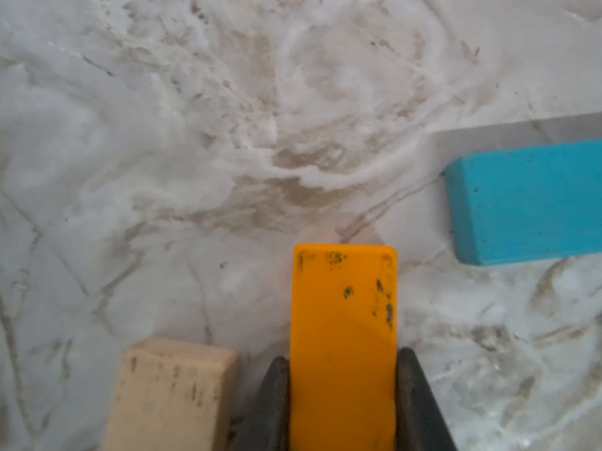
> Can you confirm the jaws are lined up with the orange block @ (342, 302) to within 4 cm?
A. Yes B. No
A
